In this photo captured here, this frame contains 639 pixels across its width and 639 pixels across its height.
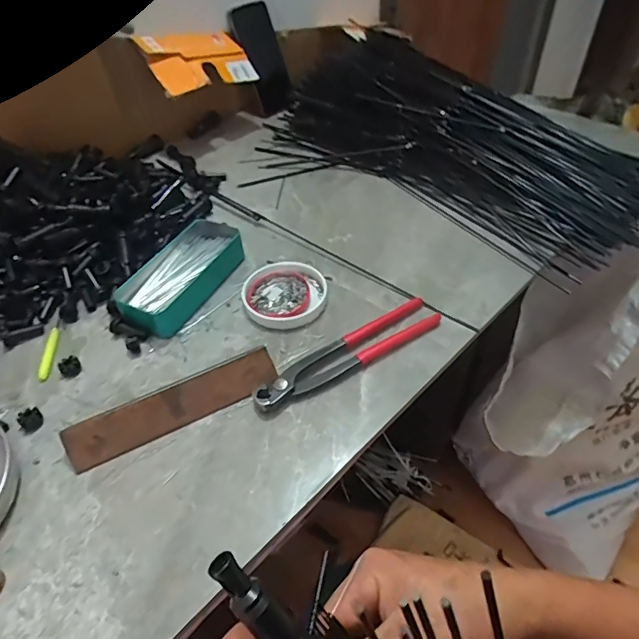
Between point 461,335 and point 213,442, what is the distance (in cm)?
25.8

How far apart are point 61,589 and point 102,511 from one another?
55 millimetres

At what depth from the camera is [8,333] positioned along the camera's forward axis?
0.48 m

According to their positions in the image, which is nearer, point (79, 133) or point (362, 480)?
point (79, 133)

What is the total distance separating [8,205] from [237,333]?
32.9 cm

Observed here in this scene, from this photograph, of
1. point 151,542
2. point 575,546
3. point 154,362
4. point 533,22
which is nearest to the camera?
point 151,542

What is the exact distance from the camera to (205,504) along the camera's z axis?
355 millimetres

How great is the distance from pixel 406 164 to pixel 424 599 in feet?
1.84

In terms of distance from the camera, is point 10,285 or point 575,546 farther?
point 575,546

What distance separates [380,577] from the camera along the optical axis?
26.4 cm

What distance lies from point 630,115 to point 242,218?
3.041ft

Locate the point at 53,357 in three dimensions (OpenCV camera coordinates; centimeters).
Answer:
(-26.5, 3.8, 46.2)

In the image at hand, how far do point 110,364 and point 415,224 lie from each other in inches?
15.68

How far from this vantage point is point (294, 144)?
77.8cm

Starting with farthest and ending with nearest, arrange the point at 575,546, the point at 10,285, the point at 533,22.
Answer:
the point at 533,22 → the point at 575,546 → the point at 10,285

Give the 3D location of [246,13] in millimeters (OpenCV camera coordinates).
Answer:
(-125, -524, 794)

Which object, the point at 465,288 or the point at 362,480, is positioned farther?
the point at 362,480

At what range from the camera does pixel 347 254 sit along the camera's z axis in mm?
574

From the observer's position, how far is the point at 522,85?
7.394ft

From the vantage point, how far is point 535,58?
2100mm

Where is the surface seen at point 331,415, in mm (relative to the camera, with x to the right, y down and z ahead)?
(10, 84, 407)

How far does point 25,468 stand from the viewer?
1.265ft

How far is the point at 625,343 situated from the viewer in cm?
64.3
